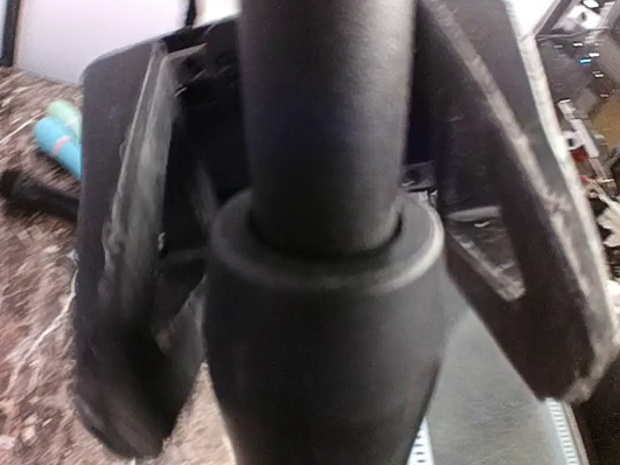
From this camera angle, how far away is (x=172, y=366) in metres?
0.068

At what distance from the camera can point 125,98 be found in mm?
70

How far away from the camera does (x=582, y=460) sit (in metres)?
0.540

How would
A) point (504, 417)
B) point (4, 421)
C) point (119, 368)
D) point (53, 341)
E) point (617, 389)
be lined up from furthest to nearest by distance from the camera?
point (617, 389), point (504, 417), point (53, 341), point (4, 421), point (119, 368)

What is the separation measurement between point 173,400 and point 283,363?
0.109 feet

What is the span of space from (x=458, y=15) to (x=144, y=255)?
7.2 cm

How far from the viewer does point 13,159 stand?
0.470 metres

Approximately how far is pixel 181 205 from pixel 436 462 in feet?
1.608

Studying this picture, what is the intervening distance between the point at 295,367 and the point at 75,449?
36.6cm

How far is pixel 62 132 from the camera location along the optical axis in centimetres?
50.1

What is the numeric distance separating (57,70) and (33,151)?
0.326 m

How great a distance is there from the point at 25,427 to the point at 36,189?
282mm

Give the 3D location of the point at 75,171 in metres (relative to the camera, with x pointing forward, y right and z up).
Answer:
(0.494, -0.329, 0.089)

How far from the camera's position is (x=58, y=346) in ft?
1.126

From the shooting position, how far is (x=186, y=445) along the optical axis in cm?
33.8

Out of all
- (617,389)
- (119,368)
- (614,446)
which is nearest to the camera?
(119,368)

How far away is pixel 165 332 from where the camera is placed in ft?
0.229

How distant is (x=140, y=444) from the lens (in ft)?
0.185

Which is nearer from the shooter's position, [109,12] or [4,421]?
[4,421]

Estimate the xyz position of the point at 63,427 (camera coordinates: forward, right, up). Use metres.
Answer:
(0.292, -0.229, -0.177)

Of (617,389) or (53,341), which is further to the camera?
(617,389)

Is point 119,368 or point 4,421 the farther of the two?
point 4,421

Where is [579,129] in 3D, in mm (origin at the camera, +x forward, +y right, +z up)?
(648, 527, 209)
